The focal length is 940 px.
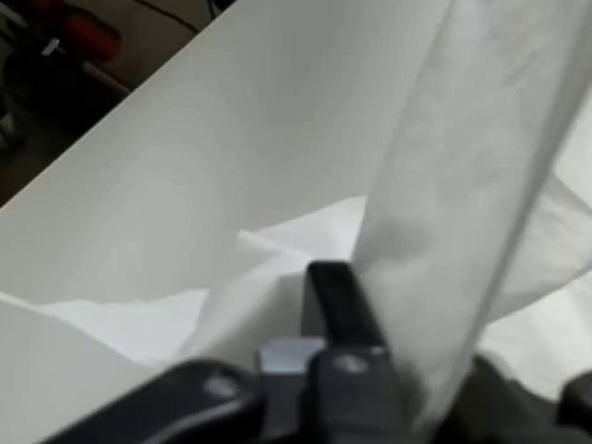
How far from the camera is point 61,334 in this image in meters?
0.53

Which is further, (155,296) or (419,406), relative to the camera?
(155,296)

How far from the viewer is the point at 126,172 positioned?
0.55 metres

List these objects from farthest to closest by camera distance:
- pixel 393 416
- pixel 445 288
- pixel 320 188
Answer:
pixel 320 188 → pixel 445 288 → pixel 393 416

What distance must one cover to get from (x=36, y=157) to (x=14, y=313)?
0.95 m

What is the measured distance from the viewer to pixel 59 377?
0.53 meters

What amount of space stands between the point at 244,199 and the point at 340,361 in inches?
15.13

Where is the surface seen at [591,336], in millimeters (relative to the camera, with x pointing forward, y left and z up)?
(410, -122, -48)

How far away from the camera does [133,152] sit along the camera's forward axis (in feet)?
1.81

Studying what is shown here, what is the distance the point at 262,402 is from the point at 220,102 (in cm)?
42.6

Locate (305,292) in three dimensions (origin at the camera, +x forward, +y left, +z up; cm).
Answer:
(16.4, -0.1, -1.2)

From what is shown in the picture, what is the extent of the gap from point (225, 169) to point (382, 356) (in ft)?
1.29

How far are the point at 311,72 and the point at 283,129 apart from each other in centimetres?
3.5

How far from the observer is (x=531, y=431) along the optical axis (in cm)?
10.8

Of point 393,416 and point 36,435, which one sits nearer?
point 393,416

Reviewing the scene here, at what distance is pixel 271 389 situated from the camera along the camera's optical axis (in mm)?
130

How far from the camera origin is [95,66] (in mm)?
699

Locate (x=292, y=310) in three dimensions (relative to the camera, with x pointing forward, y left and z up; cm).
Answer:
(17.4, 0.1, -1.6)

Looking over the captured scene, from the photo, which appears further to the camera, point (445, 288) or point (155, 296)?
point (155, 296)

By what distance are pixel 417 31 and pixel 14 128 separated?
43.08 inches

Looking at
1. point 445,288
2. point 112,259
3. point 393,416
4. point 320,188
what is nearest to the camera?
point 393,416

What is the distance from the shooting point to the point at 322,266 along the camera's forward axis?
16.7 centimetres

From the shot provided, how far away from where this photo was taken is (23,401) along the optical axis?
53.1 cm
